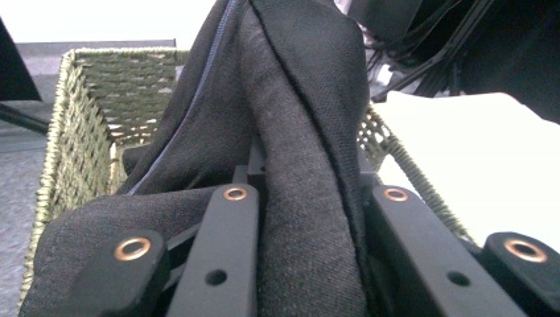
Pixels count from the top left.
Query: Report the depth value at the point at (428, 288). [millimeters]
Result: 49 millimeters.
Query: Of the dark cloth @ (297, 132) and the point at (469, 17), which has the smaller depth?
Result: The dark cloth @ (297, 132).
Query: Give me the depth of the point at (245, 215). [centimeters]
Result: 6.9 centimeters.
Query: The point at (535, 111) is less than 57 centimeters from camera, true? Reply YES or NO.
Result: NO.
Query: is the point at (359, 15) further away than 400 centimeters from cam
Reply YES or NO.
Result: NO.
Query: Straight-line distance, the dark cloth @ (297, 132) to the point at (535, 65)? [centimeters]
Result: 158.3 centimeters.
